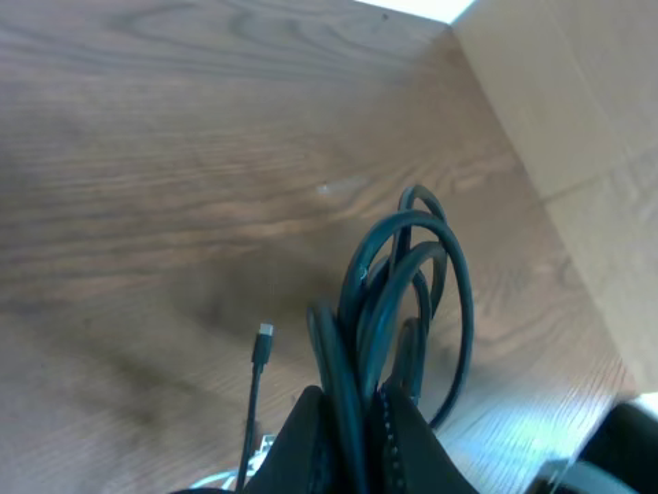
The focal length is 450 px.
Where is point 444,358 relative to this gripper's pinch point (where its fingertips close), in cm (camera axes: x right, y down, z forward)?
(13.5, 10.0, 43.0)

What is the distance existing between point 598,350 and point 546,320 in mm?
168

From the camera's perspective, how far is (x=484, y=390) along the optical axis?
54.7cm

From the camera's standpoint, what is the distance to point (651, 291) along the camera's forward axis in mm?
753

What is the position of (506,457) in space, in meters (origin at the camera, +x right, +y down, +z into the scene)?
(0.216, 0.256, 0.527)

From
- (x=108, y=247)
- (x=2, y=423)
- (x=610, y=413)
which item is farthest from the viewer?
(x=108, y=247)

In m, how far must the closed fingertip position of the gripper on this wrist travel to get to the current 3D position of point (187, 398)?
0.281

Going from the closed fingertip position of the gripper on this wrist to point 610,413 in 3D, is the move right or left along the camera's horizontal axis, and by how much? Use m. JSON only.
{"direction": "right", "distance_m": 0.121}

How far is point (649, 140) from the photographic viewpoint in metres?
0.704

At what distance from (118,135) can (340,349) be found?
0.369 m

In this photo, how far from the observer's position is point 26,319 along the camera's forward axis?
0.986 ft

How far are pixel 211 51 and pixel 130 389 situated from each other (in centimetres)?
35.5

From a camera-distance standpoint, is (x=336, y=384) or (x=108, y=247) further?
(x=108, y=247)

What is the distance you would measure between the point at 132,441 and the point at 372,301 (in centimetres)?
28.5

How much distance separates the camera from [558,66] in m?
0.773

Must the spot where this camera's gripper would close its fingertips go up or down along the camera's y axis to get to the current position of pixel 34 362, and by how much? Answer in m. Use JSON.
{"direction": "down", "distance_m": 0.041}

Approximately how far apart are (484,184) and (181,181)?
52.3cm

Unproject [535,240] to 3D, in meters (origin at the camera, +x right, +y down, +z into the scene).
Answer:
(0.371, -0.011, 0.781)

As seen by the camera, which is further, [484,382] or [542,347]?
[542,347]

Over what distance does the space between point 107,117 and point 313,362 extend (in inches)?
11.06

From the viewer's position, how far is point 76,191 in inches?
13.76

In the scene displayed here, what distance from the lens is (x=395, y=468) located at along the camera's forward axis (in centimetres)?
6.3

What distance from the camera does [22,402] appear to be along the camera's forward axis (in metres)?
0.283

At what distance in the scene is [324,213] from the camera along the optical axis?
0.496 meters

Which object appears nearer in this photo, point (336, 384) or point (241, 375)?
point (336, 384)

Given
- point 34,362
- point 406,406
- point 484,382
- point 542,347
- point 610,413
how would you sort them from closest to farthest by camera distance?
point 406,406 → point 610,413 → point 34,362 → point 484,382 → point 542,347

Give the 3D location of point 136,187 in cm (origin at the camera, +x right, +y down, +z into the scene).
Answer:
(-16.0, -5.0, 38.0)
